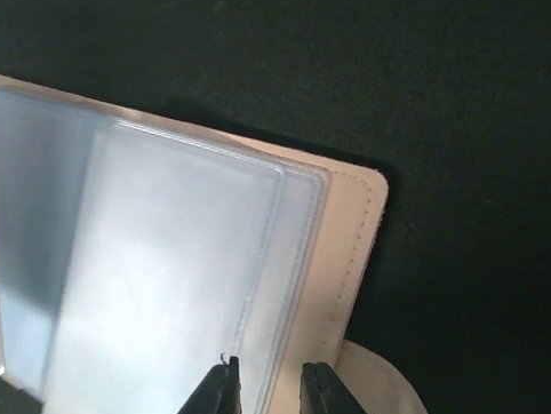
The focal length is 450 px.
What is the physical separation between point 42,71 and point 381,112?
11.9 cm

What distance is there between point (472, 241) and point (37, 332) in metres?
0.136

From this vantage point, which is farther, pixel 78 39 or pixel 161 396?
pixel 78 39

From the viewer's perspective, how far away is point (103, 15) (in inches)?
5.67

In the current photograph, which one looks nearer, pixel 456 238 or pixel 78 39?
pixel 456 238

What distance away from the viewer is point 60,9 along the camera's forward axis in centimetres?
15.3

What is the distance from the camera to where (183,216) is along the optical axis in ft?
0.391

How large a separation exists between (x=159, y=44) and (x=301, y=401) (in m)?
0.107

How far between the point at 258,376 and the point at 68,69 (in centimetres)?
11.8

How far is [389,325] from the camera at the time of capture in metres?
0.104

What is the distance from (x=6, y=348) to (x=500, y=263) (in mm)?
159

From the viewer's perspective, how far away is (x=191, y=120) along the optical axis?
0.422 feet

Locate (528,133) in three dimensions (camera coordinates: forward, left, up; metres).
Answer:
(0.094, -0.052, 0.015)

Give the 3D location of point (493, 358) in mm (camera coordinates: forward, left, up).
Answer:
(95, -46, -32)

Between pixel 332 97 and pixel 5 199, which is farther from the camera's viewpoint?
pixel 5 199

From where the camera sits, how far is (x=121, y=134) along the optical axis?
13.0 cm

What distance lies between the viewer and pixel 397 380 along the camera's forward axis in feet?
0.330

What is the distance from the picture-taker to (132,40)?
0.456ft

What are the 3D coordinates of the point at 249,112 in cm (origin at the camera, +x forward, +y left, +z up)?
(12.1, 0.7, 2.5)

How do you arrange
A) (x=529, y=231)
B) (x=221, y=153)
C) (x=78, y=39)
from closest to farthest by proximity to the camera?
(x=529, y=231), (x=221, y=153), (x=78, y=39)

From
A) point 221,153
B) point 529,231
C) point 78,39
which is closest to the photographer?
point 529,231

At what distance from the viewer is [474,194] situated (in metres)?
0.098
